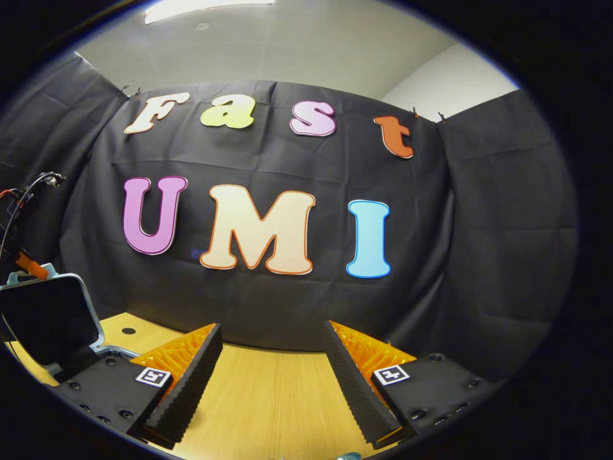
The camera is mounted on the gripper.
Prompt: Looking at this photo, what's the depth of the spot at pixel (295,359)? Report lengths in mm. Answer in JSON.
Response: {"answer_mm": 581}

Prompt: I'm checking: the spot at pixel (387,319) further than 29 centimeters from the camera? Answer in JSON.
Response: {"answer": true}

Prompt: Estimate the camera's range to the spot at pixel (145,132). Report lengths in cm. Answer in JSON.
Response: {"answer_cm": 59.7}

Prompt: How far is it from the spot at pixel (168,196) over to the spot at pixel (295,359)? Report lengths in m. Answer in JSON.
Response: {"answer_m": 0.777}

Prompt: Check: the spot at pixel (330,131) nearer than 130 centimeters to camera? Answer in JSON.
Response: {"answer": true}

